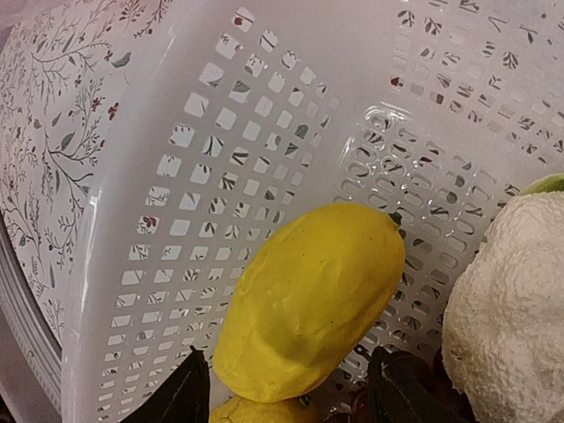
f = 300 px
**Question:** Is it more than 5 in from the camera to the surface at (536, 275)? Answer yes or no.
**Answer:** No

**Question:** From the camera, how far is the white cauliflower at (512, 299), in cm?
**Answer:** ~7.3 cm

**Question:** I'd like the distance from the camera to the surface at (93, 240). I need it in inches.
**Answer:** ~3.2 in

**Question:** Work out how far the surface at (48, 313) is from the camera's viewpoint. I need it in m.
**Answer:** ~0.274 m

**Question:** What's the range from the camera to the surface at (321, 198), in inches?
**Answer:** ~6.3 in

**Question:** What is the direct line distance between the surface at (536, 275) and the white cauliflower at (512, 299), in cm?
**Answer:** ~1.1 cm

